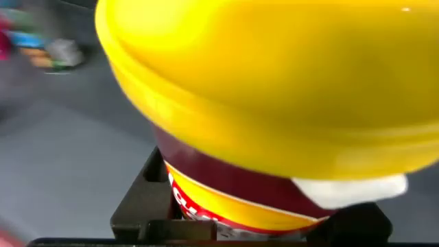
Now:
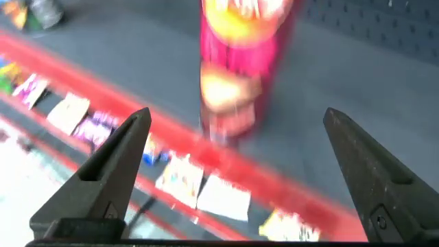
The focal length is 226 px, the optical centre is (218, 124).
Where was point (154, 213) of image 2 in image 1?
out of view
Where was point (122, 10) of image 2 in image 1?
[50, 117]
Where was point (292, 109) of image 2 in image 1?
out of view
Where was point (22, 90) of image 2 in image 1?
out of view
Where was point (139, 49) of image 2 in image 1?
[59, 184]
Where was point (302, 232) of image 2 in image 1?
out of view
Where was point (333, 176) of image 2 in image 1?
out of view
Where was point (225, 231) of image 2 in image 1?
out of view
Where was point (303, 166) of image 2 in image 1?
out of view
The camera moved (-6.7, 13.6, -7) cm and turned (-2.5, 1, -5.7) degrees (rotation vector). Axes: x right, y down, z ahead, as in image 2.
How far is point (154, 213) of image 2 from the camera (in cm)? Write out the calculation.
Match in image 1: out of view, so can't triangulate
Depth ≈ 95.8 cm
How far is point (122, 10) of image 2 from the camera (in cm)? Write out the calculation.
Match in image 1: (50, 117)
Lens distortion: small
Without the rotation = (50, 117) rotated by (2.5, -1, 5.7) degrees = (45, 90)
Shift in y = 90 − 10 = 80 px
Pixels from centre = 90 − 124 = -34 px
Depth = (focal length × move down − pixels from centre × move ahead) ÷ shift = (226 × 13.6 − (-34) × (-7)) ÷ 80 = (3073.6 − 238) ÷ 80 = 2835.6 ÷ 80 = 35.4 cm
